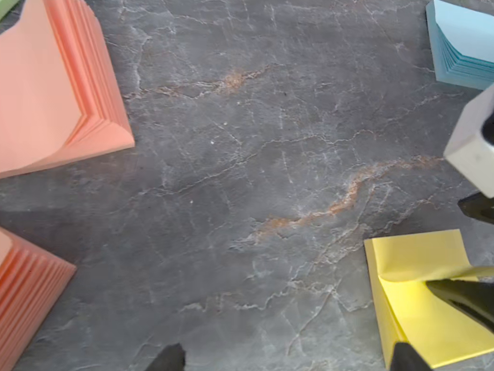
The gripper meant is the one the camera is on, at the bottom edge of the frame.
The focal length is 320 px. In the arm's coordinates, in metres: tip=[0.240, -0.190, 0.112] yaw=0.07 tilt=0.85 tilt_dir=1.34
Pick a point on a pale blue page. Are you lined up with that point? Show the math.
Pale blue page: pixel (469, 30)
Going straight down, the gripper lands at: (225, 331)
Gap right in the picture ≈ 0.209 m
Gap up in the picture ≈ 0.235 m
Picture right, in the arm's axes = (cos(yaw), sin(yaw)) = (cos(0.07), sin(0.07)) = (0.998, 0.070)
Picture up, in the arm's axes = (-sin(yaw), cos(yaw)) = (-0.070, 0.998)
Move = gap right · picture right + gap up · picture up = 0.209 · (0.998, 0.070) + 0.235 · (-0.070, 0.998) = (0.192, 0.249) m
Goal = tip + move = (0.240, -0.190) + (0.192, 0.249) = (0.432, 0.059) m
Length of the move = √(0.192² + 0.249²) = 0.314 m
Lined up (within 0.02 m)? 0.314 ≥ 0.02, so no
